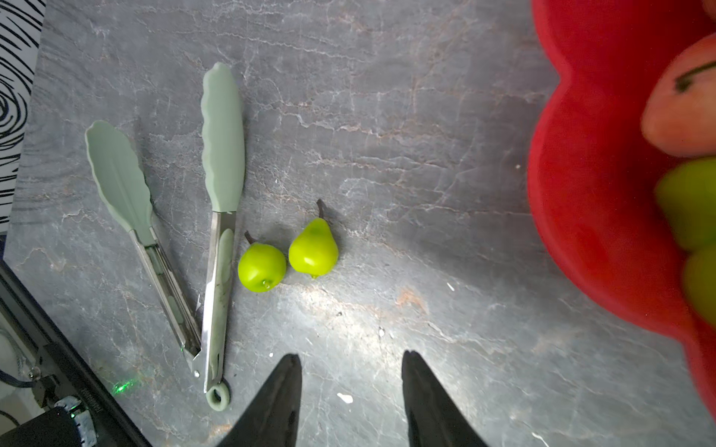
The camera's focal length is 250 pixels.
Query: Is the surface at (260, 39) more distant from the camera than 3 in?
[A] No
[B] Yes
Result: B
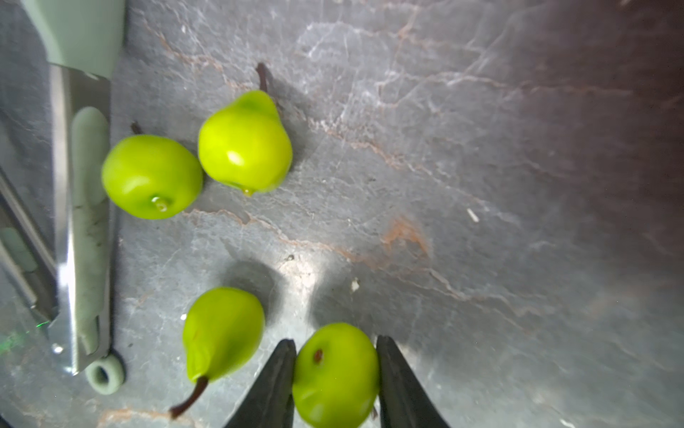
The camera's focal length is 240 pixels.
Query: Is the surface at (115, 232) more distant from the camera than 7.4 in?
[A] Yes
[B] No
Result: B
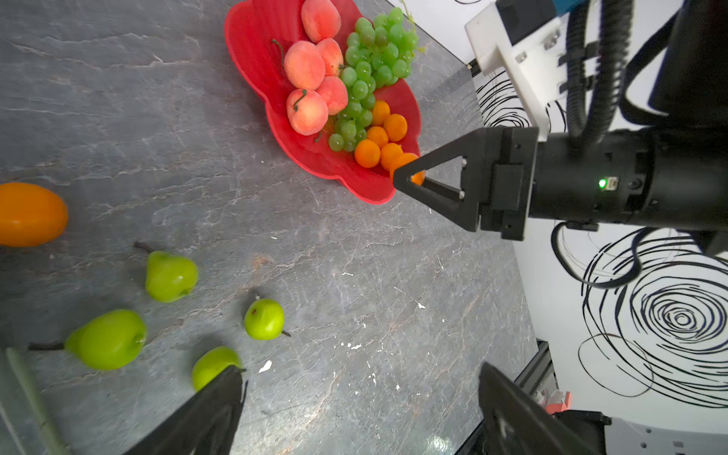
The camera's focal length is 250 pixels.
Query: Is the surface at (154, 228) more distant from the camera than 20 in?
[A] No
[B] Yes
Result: A
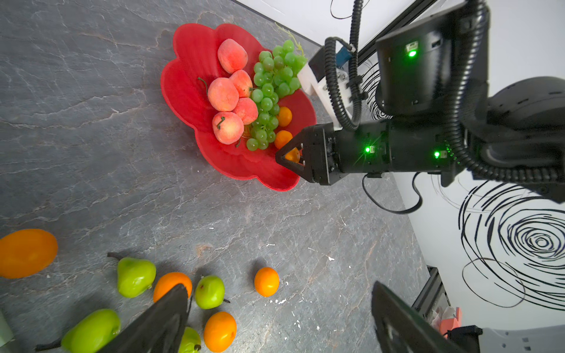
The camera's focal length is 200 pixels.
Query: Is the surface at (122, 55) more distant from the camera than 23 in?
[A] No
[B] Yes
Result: A
